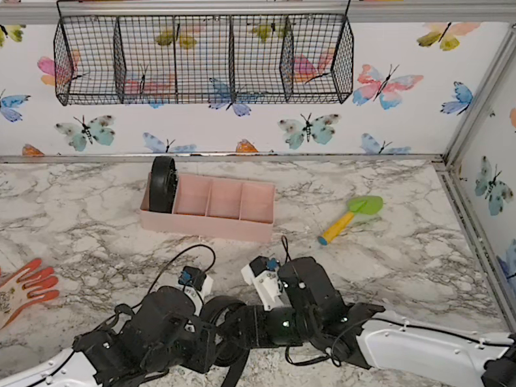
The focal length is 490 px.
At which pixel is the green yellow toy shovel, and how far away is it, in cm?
(364, 206), 111.7 cm
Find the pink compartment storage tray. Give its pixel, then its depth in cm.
(213, 206), 114.4 cm
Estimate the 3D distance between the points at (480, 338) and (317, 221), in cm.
60.1
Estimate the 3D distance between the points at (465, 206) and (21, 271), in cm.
103.9
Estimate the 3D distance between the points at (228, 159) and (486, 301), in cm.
64.7
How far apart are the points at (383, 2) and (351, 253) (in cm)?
50.8
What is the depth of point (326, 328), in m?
0.693
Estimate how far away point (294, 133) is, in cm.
123.8
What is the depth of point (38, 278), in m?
0.999
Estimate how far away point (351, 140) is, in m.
1.249
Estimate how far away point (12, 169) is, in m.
1.216
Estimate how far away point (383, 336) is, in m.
0.605
